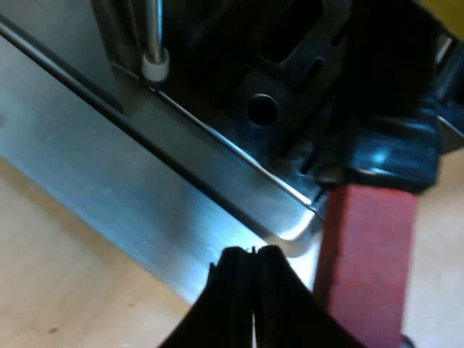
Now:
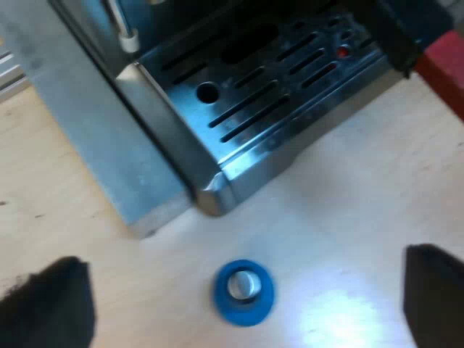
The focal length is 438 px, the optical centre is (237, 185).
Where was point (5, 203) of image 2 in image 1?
out of view
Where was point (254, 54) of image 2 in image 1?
[301, 42]
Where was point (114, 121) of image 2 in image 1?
[147, 180]
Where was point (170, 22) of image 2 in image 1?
[189, 19]
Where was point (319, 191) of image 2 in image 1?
hidden
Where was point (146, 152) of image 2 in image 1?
[207, 213]
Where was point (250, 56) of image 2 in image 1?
[298, 47]
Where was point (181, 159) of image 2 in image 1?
[257, 211]
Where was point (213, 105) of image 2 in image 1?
[275, 126]
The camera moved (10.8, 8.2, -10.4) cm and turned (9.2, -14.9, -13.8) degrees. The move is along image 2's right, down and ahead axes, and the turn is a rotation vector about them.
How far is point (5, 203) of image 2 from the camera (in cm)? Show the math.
In image 1: out of view, so can't triangulate
Estimated depth: about 38.1 cm
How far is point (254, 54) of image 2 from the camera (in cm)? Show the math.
In image 1: (301, 42)
Lens distortion: small
Corrected for the turn = (301, 42) rotated by (-9.2, 14.9, 13.8) degrees = (446, 142)
Parallax in x = 446 - 254 = 192 px
Pixels from centre = 446 - 237 = 209 px
Depth = (focal length * move right - pixels from centre * move ahead) / parallax = (438 * 10.8 - 209 * (-10.4)) / 192 = (4730.4 - (-2173.6)) / 192 = 6904 / 192 = 36.0 cm
